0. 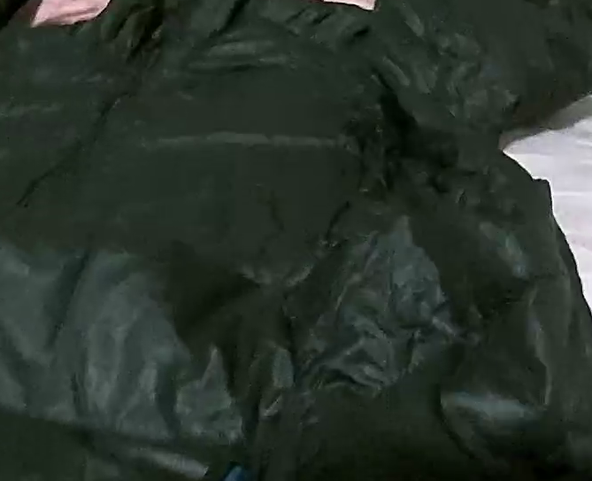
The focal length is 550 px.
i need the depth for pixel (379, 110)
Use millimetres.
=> 340
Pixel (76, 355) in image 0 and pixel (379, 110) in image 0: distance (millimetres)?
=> 242
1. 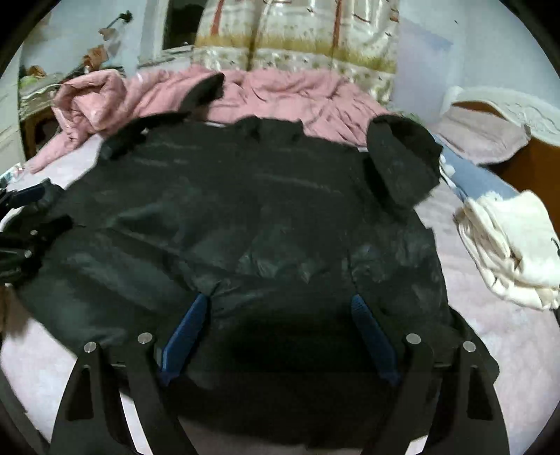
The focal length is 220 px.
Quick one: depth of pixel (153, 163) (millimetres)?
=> 289
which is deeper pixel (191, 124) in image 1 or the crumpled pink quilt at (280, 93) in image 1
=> crumpled pink quilt at (280, 93) in image 1
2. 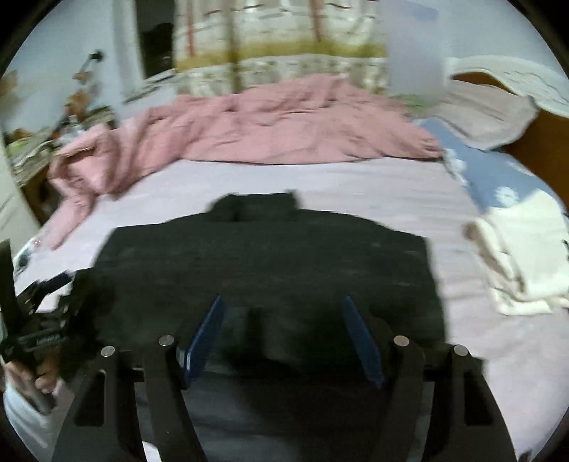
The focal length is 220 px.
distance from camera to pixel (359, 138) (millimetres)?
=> 522
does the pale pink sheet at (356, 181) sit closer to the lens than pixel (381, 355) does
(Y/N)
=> N
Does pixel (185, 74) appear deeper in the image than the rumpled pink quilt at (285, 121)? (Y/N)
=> Y
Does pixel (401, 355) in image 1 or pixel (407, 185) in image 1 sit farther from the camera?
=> pixel (407, 185) in image 1
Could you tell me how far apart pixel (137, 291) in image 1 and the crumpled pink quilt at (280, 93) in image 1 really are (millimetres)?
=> 734
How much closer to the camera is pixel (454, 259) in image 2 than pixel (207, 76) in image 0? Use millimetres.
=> 118
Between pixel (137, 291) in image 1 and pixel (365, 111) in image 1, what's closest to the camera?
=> pixel (137, 291) in image 1
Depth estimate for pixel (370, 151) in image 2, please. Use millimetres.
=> 525
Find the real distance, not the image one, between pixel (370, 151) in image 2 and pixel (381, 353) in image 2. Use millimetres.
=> 574
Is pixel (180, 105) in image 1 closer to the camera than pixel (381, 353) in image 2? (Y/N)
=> N
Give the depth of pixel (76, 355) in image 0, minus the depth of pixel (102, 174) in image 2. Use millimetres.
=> -273
